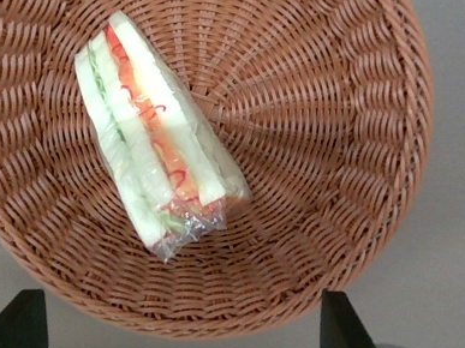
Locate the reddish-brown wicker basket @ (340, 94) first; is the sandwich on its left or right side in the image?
Left

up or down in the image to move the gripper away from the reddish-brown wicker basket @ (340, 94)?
Down

